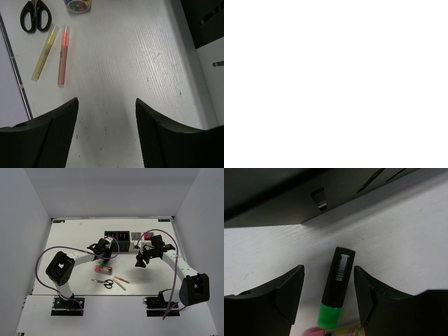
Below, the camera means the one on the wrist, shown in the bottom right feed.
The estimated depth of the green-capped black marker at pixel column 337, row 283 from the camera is 16.5cm.
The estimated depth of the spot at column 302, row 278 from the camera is 14.4cm.
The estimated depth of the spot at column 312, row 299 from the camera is 18.2cm.
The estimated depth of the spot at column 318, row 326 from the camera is 19.1cm.
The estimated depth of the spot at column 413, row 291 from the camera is 18.4cm.
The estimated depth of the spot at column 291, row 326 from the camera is 10.7cm.
